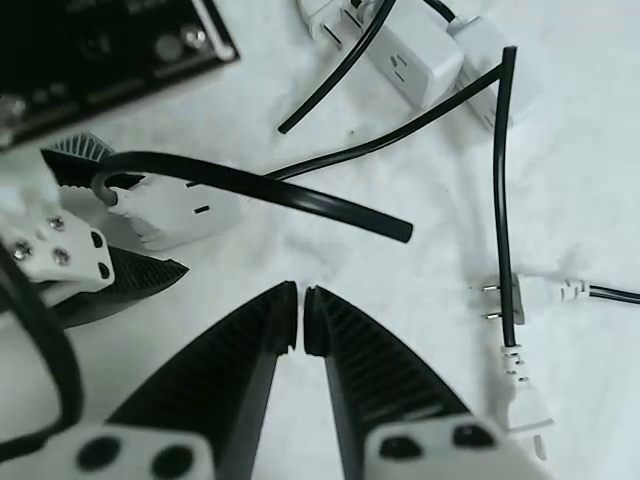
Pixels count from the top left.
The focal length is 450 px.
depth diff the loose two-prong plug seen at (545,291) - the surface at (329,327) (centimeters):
9
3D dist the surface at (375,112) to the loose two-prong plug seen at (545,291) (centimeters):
12
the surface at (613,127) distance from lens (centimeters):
23
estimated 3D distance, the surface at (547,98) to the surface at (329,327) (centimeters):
18
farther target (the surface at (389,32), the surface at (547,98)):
surface at (547,98)
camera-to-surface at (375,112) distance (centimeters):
23
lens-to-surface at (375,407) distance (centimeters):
9
